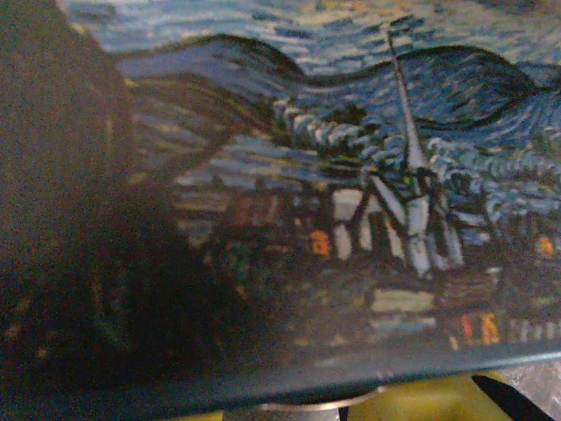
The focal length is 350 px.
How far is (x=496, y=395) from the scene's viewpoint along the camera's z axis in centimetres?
5.7

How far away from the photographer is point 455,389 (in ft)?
0.194

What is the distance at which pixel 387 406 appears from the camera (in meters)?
0.055

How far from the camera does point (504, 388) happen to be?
59 mm

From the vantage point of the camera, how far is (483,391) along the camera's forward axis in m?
0.058

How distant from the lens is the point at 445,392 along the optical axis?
0.059 m
